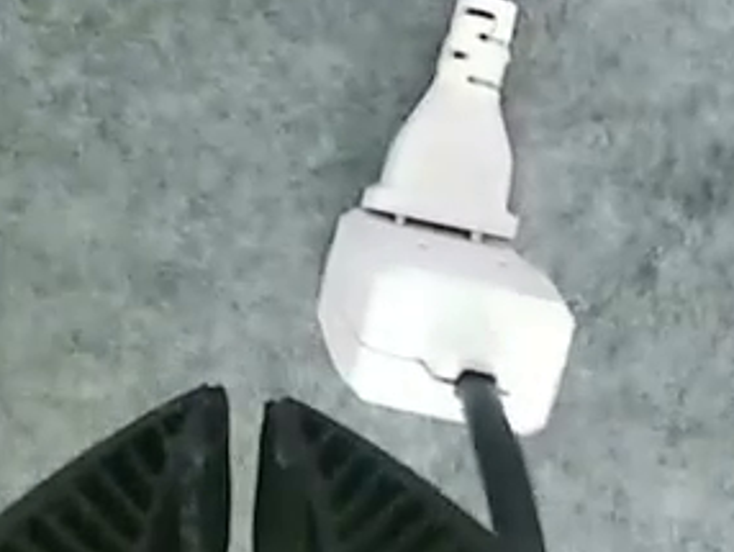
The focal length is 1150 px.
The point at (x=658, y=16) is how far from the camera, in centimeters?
~20.0 centimeters
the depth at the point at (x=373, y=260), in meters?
~0.161 meters
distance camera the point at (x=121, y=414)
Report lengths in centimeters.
~20.1 centimeters
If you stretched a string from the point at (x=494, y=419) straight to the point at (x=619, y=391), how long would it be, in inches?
~3.2 inches
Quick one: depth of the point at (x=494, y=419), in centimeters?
~13.5 centimeters
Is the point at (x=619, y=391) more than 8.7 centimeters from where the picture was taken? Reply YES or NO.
YES
